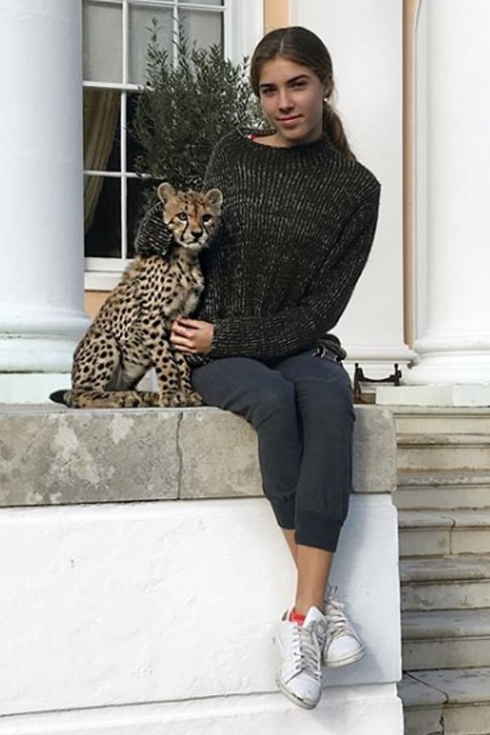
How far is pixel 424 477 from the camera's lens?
9716 millimetres

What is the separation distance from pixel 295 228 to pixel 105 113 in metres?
8.99

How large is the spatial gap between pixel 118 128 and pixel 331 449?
9.69 m

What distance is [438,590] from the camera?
8.25 metres

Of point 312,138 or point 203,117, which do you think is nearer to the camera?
point 312,138

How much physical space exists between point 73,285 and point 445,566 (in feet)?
7.45

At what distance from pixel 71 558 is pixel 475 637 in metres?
2.75

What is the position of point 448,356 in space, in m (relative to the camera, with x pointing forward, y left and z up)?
(11.93, -1.28, 0.07)

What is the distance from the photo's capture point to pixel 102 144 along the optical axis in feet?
48.4

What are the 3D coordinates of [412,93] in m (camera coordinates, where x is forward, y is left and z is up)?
(14.78, -1.31, 2.14)

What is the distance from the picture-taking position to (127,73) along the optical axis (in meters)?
14.6

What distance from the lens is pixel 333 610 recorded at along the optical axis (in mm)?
5523

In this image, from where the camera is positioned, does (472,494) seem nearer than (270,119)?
No

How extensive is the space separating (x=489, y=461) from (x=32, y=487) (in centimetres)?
539

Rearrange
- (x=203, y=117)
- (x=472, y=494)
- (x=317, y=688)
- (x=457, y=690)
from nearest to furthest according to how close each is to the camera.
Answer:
(x=317, y=688), (x=457, y=690), (x=472, y=494), (x=203, y=117)

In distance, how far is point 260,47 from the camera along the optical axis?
586 centimetres

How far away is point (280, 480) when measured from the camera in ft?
17.7

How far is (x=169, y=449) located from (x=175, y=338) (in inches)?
17.1

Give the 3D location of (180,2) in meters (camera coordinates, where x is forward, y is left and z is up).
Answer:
(14.90, 0.51, 2.88)

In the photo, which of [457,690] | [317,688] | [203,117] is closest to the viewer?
[317,688]

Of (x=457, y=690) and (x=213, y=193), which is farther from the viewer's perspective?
(x=457, y=690)

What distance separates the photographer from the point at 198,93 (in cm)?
1313

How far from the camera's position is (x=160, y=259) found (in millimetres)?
5873
